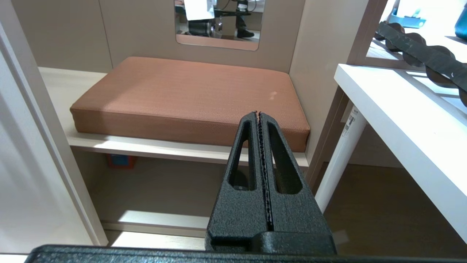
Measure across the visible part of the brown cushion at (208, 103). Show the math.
Real span ≈ 66.4 cm
Edge pixels: (86, 92), (303, 112)
Span in pixels = √((303 − 86)² + (112 − 92)²) = 218 px
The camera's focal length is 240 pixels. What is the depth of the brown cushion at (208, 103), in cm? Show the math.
Depth = focal length × real span ÷ span in pixels = 240 × 66.4 ÷ 218 = 73.1 cm
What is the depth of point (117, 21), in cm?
92.3
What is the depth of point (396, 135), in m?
0.308
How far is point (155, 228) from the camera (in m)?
0.882
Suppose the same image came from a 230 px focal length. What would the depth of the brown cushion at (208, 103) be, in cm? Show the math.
Depth = focal length × real span ÷ span in pixels = 230 × 66.4 ÷ 218 = 70.1 cm
